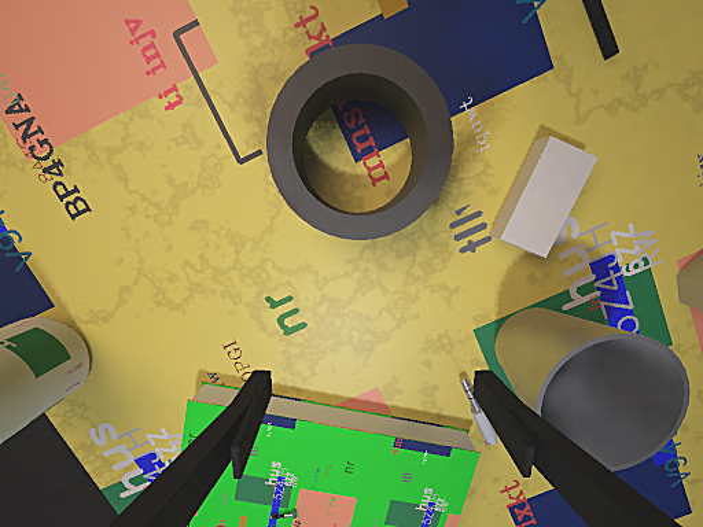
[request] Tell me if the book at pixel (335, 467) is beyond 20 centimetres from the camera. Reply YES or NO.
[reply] YES
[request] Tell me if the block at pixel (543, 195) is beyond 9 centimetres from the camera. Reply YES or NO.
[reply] YES
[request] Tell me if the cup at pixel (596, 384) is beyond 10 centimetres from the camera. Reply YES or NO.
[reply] YES
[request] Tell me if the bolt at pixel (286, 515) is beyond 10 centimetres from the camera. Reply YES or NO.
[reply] YES
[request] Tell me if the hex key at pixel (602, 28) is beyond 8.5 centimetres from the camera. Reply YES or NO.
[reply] YES
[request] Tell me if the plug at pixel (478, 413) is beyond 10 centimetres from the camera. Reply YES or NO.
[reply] YES
